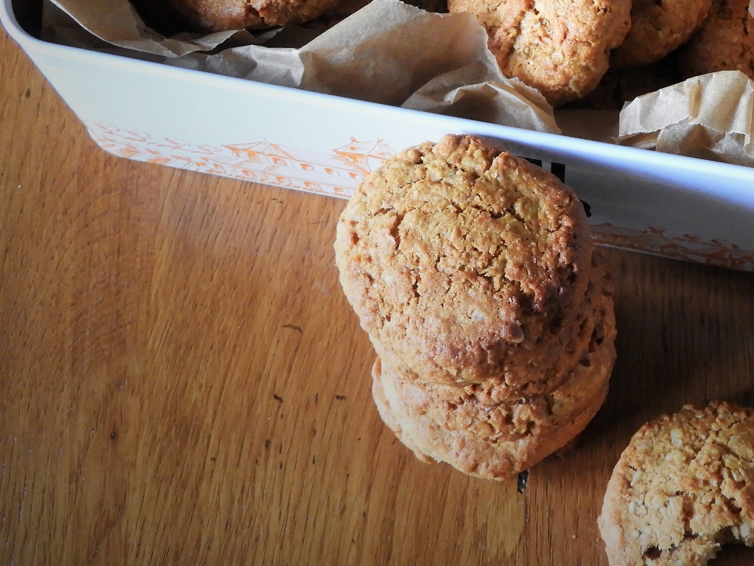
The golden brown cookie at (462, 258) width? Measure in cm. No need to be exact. 5 centimetres.
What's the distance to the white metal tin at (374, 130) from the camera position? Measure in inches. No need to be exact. 19 inches.
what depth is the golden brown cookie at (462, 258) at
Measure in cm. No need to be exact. 46 centimetres.
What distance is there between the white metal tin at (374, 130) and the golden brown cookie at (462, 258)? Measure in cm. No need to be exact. 4 centimetres.
